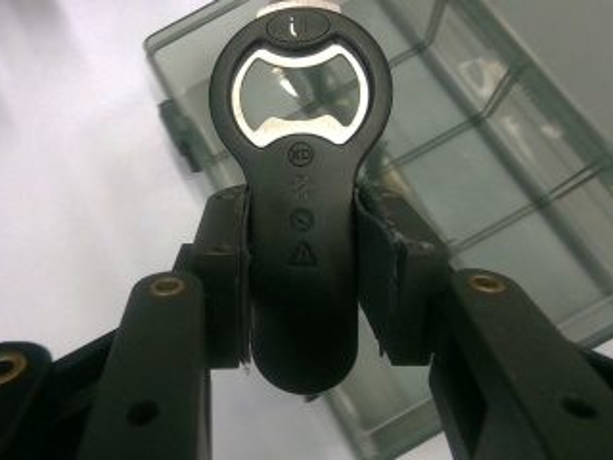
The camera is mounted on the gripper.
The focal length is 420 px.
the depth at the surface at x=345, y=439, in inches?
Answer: 6.9
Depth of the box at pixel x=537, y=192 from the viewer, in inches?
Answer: 7.8
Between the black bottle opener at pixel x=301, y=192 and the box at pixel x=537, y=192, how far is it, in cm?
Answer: 15.1
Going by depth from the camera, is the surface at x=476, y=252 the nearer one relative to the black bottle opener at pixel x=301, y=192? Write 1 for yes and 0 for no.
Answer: 0
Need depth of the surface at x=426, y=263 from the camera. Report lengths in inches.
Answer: 2.8
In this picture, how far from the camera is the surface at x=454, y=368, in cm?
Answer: 6.9
